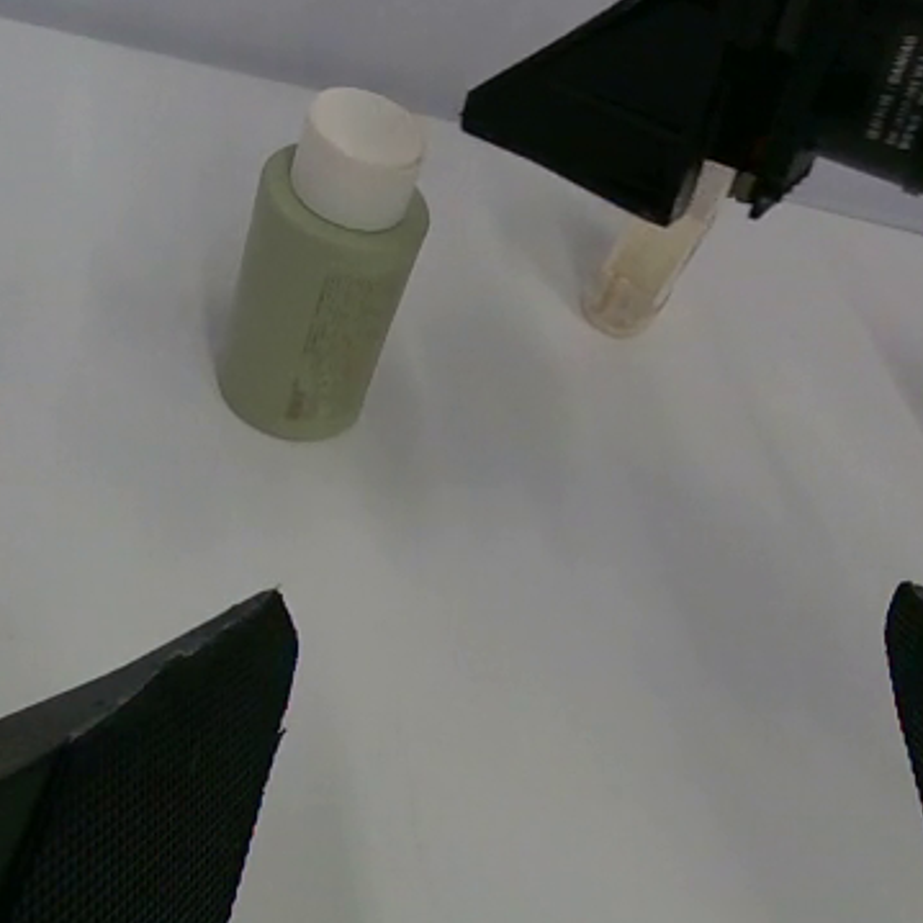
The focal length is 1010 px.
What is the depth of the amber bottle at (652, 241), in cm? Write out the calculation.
True size ≈ 4.1 cm
Edges: (627, 225), (685, 264)
Size in pixels = √((685 - 627)² + (264 - 225)²) = 70 px
Depth = focal length · true size / size in pixels = 1010 · 4.1 / 70 = 59.2 cm
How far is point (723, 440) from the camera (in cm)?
61.4
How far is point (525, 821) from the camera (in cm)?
40.9
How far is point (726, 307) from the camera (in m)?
0.711
